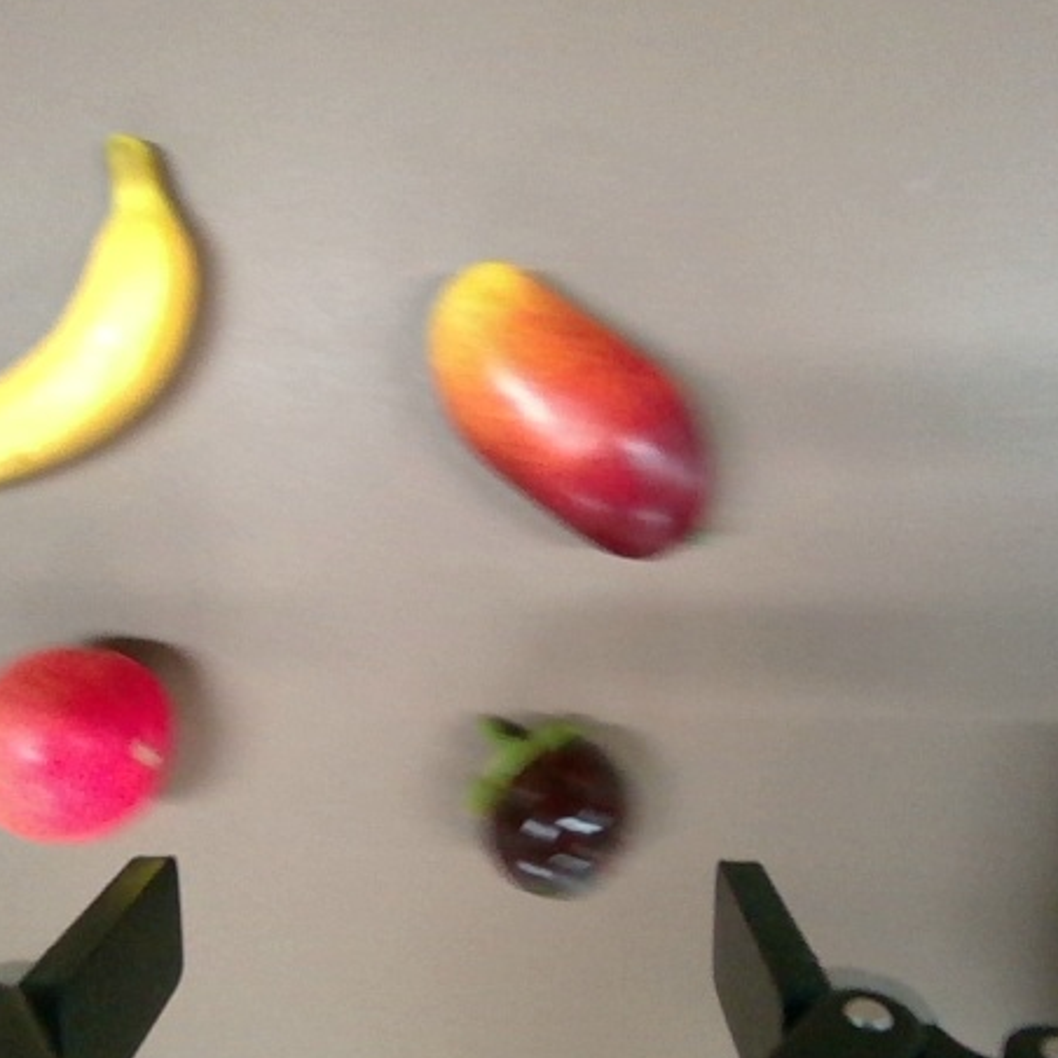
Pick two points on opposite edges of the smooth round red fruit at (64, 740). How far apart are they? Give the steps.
True size ≈ 7.5 cm
Opposite edges: (59, 646), (71, 840)
Size in pixels = √((71 - 59)² + (840 - 646)²) = 194 px
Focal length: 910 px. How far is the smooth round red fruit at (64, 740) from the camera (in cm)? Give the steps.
Distance = focal length × true size / size in pixels = 910 × 7.5 / 194 = 35.2 cm
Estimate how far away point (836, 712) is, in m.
0.367
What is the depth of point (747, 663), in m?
0.366
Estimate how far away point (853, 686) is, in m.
0.364
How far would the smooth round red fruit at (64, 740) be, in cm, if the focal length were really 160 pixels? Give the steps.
Distance = focal length × true size / size in pixels = 160 × 7.5 / 194 = 6.2 cm
